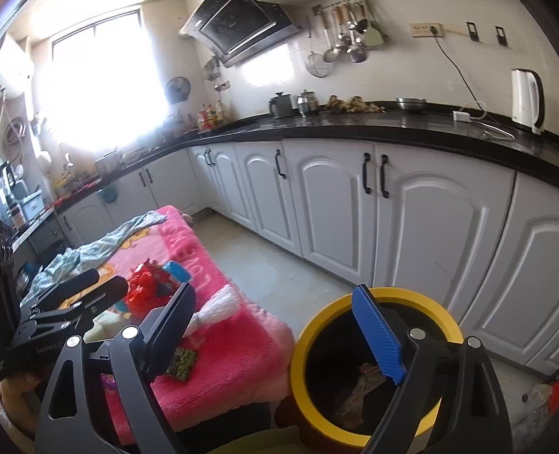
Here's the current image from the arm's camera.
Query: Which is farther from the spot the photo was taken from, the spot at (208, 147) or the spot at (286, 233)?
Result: spot at (208, 147)
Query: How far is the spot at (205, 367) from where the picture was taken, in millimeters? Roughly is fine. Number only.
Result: 244
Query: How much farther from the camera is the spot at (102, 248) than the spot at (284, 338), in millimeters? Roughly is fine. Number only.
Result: 304
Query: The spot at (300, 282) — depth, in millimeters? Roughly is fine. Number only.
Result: 1110
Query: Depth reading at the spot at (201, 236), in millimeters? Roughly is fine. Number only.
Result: 1727
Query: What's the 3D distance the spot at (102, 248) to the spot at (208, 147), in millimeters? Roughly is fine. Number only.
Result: 1013
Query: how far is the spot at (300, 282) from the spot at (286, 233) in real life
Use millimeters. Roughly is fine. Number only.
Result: 263
